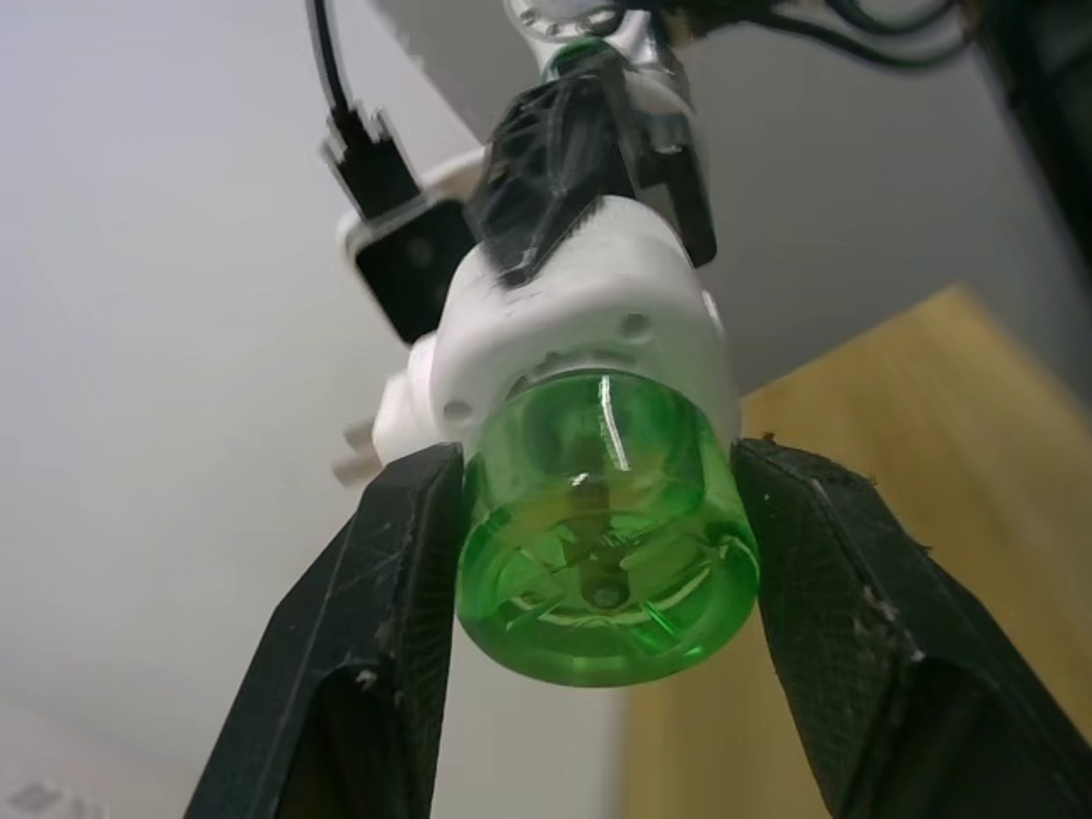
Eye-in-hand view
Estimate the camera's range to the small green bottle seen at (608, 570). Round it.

Approx. 9 centimeters.

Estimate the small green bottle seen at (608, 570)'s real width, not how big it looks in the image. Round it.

Approx. 4 centimeters.

